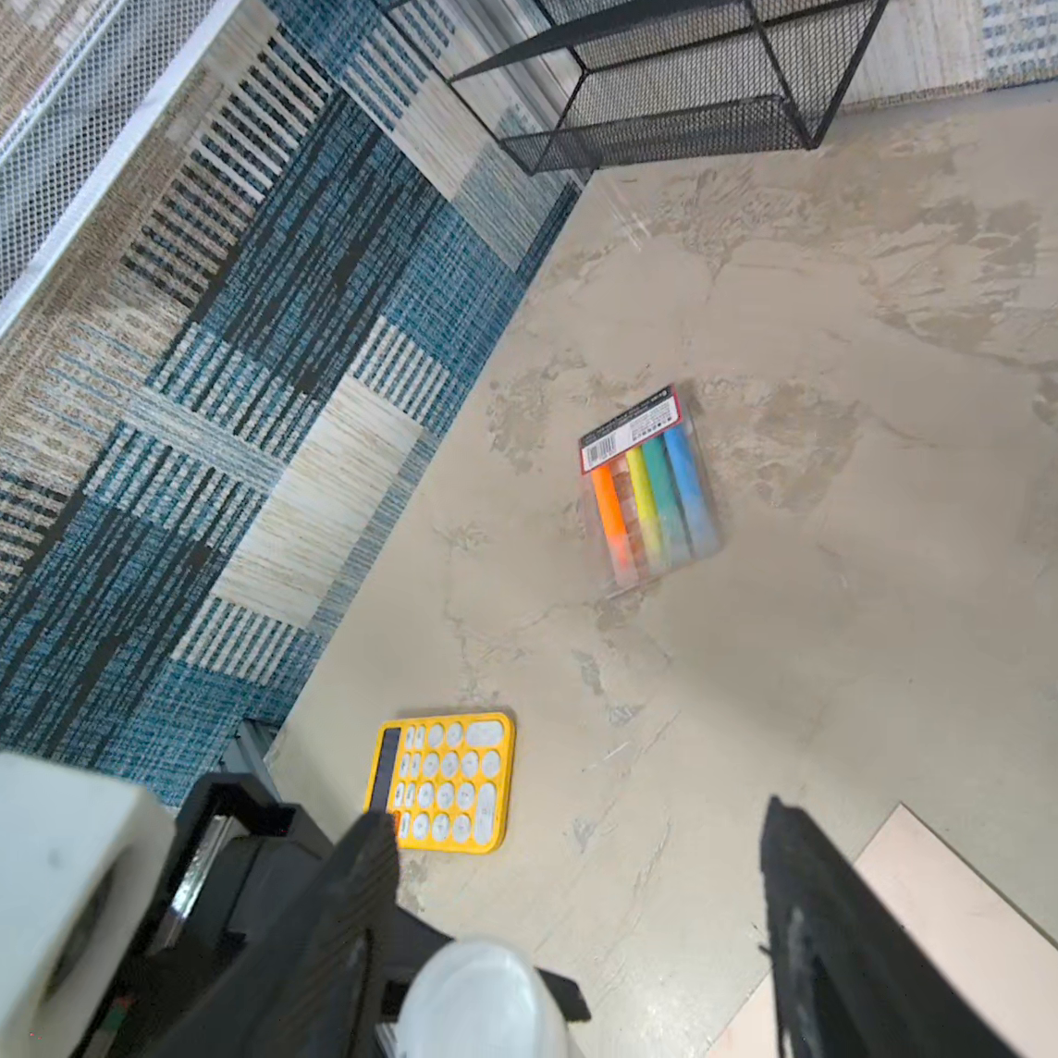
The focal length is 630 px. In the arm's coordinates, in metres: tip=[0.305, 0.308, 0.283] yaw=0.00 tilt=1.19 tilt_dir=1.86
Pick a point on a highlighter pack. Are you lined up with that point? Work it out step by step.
Highlighter pack: pixel (643, 485)
Spot straight below the gripper: (936, 928)
Gap right in the image ≈ -0.112 m
Gap up in the image ≈ 0.259 m
Image right, in the arm's axes = (cos(yaw), sin(yaw)) = (cos(0.00), sin(0.00)) = (1.000, 0.000)
Image up, in the arm's axes = (-sin(yaw), cos(yaw)) = (0.000, 1.000)
Move = gap right × image right + gap up × image up = -0.112 × (1.000, 0.000) + 0.259 × (0.000, 1.000) = (-0.112, 0.259) m
Goal = tip + move = (0.305, 0.308) + (-0.112, 0.259) = (0.193, 0.567) m
Distance to move = √((-0.112)² + 0.259²) = 0.282 m
Lined up (within 0.02 m)? 0.282 ≥ 0.02, so no
